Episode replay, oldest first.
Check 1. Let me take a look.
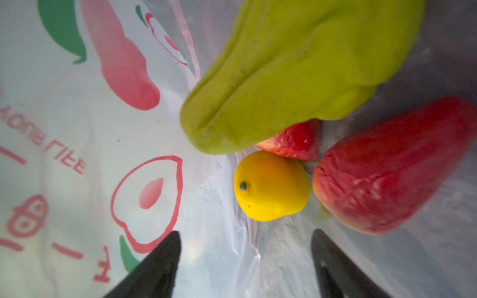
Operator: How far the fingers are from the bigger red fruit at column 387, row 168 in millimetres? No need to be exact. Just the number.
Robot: 77
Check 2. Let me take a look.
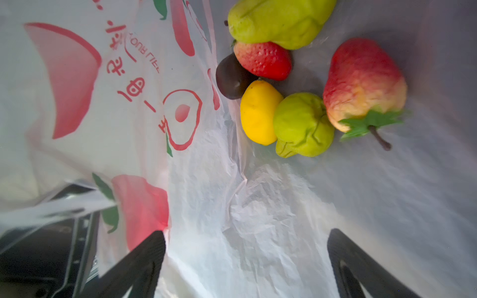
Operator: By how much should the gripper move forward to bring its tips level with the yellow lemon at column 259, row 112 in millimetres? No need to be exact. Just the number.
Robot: 126
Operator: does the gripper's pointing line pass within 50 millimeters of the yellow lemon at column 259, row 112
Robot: Yes.
